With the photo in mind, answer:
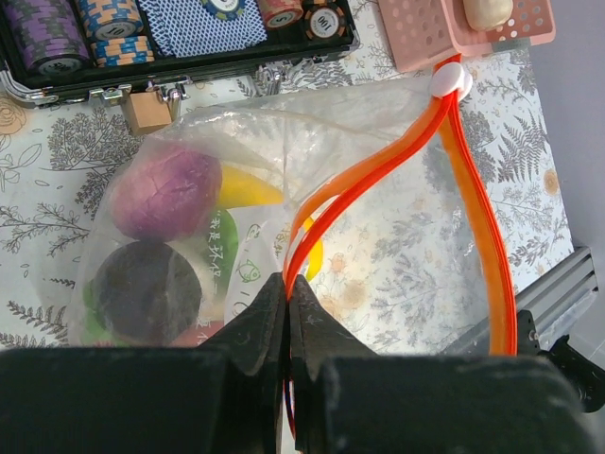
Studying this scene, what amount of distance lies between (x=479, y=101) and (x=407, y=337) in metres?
0.332

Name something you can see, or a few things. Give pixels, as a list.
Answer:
- yellow banana (248,187)
- orange-red zipper (372,170)
- purple ball (164,194)

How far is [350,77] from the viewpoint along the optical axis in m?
0.436

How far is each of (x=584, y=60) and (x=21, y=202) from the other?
0.726 meters

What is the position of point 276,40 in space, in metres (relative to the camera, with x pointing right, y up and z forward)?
(-0.024, 0.169, 0.367)

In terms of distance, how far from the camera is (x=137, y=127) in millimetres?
298

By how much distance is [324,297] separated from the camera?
401 millimetres

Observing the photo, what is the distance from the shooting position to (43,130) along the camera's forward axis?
282 millimetres

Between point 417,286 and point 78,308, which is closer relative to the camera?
point 78,308

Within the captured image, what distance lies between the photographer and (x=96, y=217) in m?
0.289

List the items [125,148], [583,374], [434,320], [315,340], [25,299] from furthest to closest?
[434,320], [583,374], [125,148], [25,299], [315,340]

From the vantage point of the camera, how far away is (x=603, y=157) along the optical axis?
62.4 centimetres

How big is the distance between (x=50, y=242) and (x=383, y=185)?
12.69 inches

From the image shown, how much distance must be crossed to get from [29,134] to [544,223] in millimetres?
659

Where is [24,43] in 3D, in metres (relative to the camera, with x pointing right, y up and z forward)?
(-0.173, 0.113, 0.246)

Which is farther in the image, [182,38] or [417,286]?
[417,286]

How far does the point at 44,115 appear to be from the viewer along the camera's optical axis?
0.283m

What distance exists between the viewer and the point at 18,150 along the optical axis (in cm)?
27.3
